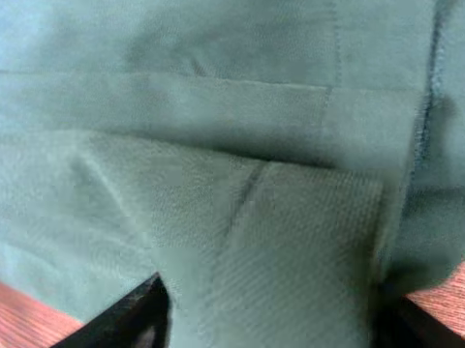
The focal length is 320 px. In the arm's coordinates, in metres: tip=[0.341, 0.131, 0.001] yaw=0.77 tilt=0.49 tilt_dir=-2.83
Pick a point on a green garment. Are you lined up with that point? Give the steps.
Green garment: at (261, 148)
Going straight down, the gripper lands at: (271, 288)
Gap right in the picture ≈ -0.008 m
Gap up in the picture ≈ 0.042 m
Picture right, in the arm's axes = (cos(yaw), sin(yaw)) = (cos(0.77), sin(0.77)) = (0.718, 0.696)
Picture up, in the arm's axes = (-sin(yaw), cos(yaw)) = (-0.696, 0.718)
Move = gap right × picture right + gap up × picture up = -0.008 × (0.718, 0.696) + 0.042 × (-0.696, 0.718) = (-0.035, 0.025) m
New position = tip + move = (0.341, 0.131) + (-0.035, 0.025) = (0.306, 0.156) m
Length of the move = √((-0.035)² + 0.025²) = 0.043 m
Lined up (within 0.02 m)? 0.043 ≥ 0.02, so no
